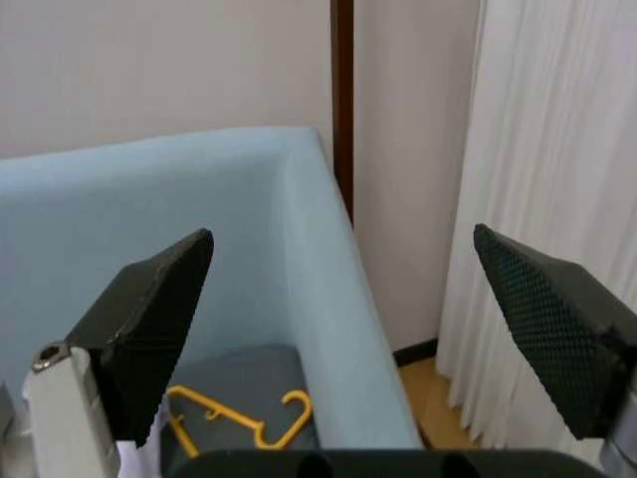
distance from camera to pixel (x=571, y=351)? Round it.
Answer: 3 inches
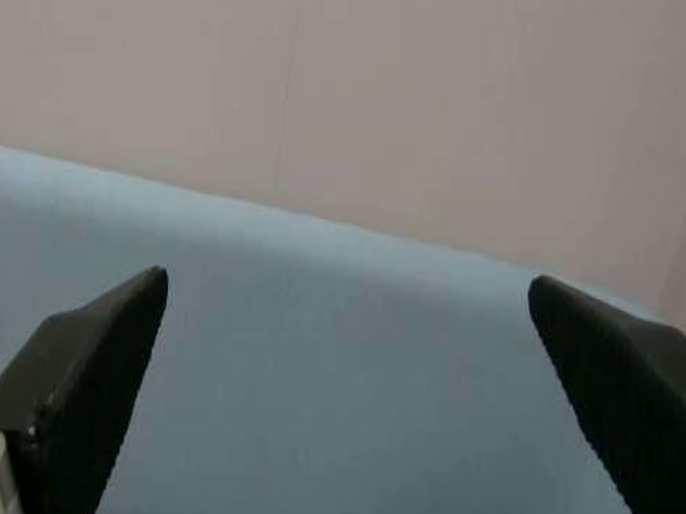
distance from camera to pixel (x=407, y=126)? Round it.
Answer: 31 inches
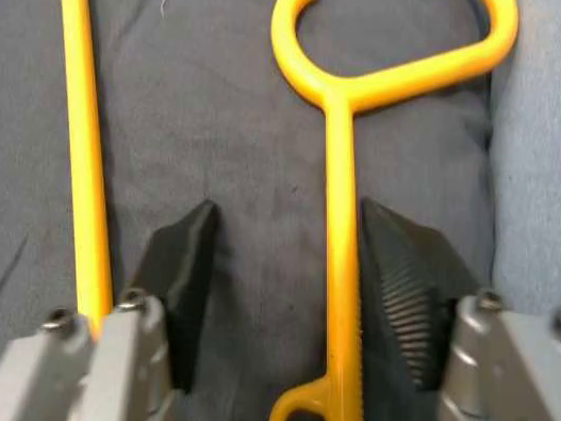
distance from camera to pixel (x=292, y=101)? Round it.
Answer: 6 inches
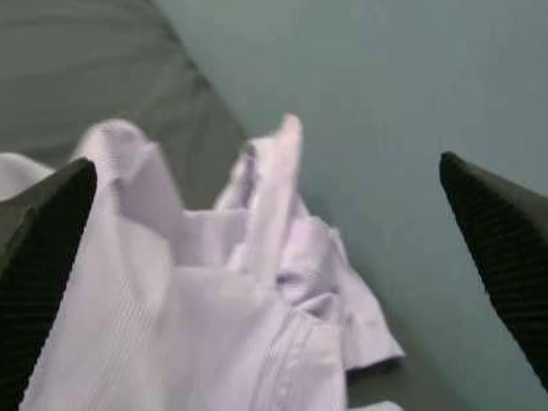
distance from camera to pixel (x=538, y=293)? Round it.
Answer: 4 inches
